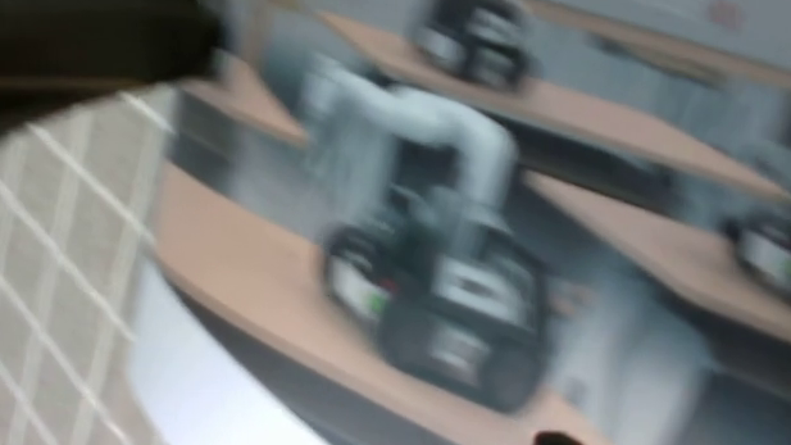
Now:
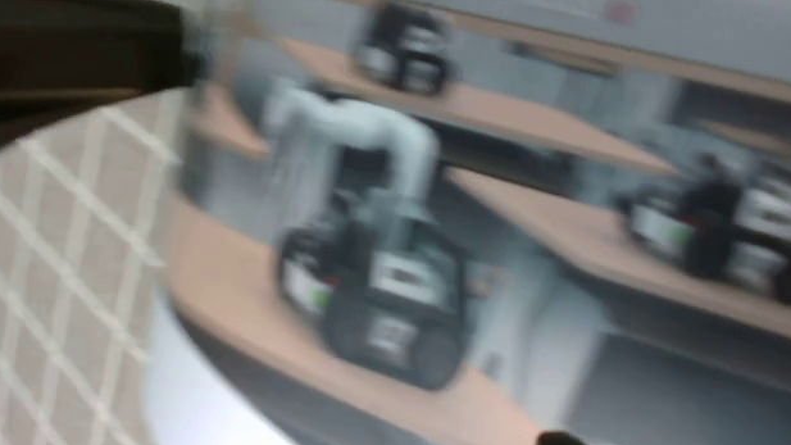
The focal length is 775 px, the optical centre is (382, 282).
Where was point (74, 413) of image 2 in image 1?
[58, 397]
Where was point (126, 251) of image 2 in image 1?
[121, 228]
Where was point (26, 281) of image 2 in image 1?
[7, 252]
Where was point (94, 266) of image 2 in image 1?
[84, 241]
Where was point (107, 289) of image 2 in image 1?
[98, 267]
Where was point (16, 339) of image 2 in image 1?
out of view
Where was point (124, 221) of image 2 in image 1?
[118, 195]
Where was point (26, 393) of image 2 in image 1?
[4, 370]
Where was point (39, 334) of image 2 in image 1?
[20, 309]
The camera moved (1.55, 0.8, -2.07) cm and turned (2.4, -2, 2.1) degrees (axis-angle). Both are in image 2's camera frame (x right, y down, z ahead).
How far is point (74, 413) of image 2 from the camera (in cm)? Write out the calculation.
In image 1: (58, 397)
Lens distortion: small
Without the rotation = (58, 397) rotated by (-2.4, 2, -2.1) degrees = (92, 440)
Disparity in y = 440 - 413 = 27 px
Pixels from centre = 440 - 282 = 158 px
Depth = (focal length * move down - pixels from centre * move ahead) / disparity = (775 * 0.8 - 158 * (-2.07)) / 27 = (620 - (-327.06)) / 27 = 947.06 / 27 = 35.1 cm
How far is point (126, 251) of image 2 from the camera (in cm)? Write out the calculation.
In image 1: (121, 228)
Lens distortion: small
Without the rotation = (121, 228) rotated by (-2.4, 2, -2.1) degrees = (150, 270)
Disparity in x = 150 - 126 = 24 px
Pixels from centre = 150 - 382 = -232 px
Depth = (focal length * move right - pixels from centre * move ahead) / disparity = (775 * 1.55 - (-232) * (-2.07)) / 24 = (1201.25 - 480.24) / 24 = 721.01 / 24 = 30.0 cm
